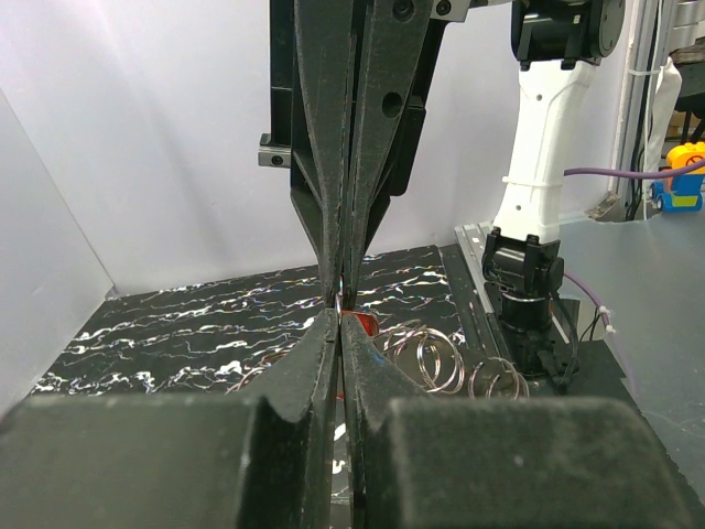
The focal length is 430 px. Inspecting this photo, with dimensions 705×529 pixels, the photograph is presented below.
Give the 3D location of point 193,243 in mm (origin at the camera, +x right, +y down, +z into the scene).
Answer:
(-307, -51, 877)

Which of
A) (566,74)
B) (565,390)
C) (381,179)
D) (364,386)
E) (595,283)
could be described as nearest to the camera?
(364,386)

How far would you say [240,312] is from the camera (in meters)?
0.768

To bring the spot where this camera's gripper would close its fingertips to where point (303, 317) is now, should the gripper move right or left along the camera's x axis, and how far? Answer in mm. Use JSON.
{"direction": "left", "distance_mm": 66}

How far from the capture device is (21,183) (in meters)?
0.754

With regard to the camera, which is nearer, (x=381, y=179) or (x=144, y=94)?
(x=381, y=179)

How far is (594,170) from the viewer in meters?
0.667

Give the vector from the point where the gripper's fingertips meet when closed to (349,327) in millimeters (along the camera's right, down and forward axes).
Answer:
(3, -1, -24)

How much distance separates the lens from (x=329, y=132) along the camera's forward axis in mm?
165

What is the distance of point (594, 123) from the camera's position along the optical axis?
0.724m

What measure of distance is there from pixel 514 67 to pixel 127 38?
0.618 meters

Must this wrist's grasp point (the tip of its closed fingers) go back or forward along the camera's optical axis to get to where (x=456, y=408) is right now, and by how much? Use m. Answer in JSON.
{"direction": "back", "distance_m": 0.115}

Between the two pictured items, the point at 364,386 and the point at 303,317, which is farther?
the point at 303,317

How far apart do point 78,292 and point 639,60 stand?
1065 mm

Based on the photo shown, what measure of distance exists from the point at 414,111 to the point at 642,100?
2.240 feet

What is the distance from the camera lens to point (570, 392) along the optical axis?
0.495m

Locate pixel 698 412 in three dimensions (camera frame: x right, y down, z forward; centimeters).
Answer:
(36.8, 15.0, 44.3)

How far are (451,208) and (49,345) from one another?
77.8 cm

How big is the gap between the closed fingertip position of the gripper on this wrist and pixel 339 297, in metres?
0.022

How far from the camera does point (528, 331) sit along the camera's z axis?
56.4cm

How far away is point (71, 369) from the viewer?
0.733m

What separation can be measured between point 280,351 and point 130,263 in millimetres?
462

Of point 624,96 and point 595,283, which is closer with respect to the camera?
point 595,283

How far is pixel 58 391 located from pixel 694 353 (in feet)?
2.946

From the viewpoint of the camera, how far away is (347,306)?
0.556ft

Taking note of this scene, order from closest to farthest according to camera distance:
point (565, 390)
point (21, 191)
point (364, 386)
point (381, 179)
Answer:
point (364, 386), point (381, 179), point (565, 390), point (21, 191)

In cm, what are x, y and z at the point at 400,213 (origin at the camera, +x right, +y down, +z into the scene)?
(10.7, -10.5, 82.7)
